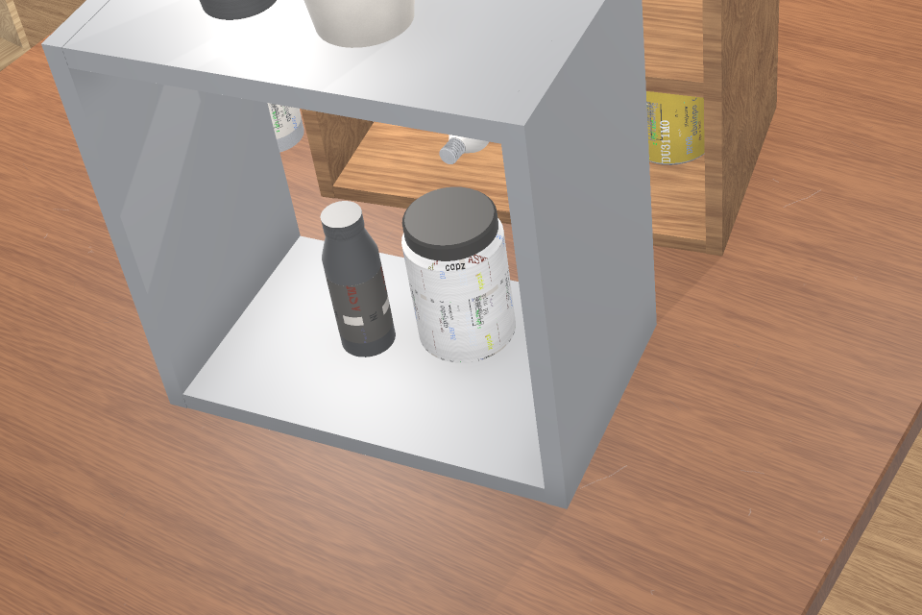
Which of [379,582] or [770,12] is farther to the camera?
[770,12]

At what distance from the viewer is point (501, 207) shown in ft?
4.262

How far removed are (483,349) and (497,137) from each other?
314 millimetres

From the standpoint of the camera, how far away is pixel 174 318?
45.17 inches

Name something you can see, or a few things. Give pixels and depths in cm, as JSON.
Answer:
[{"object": "bottle", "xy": [355, 282], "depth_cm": 113.3}]

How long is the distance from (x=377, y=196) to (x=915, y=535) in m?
0.927

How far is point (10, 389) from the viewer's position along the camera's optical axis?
122.8cm

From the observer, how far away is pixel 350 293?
1.140m

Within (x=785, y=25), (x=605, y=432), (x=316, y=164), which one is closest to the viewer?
(x=605, y=432)

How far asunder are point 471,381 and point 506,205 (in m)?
0.206

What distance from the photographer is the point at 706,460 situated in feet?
3.581

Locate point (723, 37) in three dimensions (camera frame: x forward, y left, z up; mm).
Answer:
(1110, -187, 192)

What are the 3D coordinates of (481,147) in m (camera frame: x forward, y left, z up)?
(1.343, -0.018, 0.138)

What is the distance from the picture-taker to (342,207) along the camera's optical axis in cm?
112.2

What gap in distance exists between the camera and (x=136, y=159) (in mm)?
1064

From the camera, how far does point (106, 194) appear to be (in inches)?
41.31

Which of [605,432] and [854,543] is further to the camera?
[605,432]

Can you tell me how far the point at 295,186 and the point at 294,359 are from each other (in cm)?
23.4
